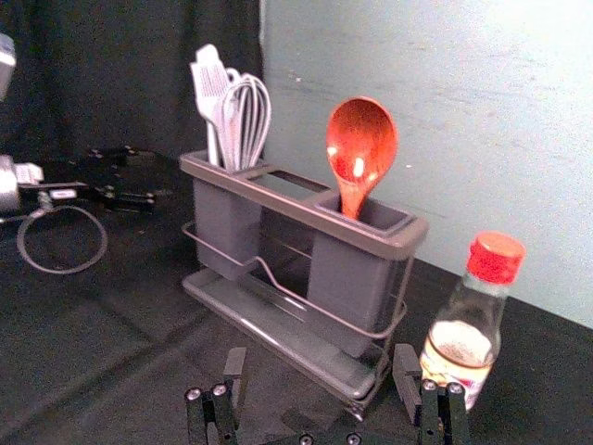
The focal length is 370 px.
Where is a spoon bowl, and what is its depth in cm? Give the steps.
Location: (361, 138)
Opposite edges: (361, 97), (361, 206)
Span in pixels = 206 − 97 = 109 px
True span ≈ 8.3 cm
Depth = focal length × true span / span in pixels = 370 × 8.3 / 109 = 28.2 cm
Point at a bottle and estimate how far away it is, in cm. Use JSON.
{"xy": [461, 345], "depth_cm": 24.8}
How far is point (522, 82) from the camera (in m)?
0.640
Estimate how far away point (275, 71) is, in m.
0.945
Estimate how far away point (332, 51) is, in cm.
83.3
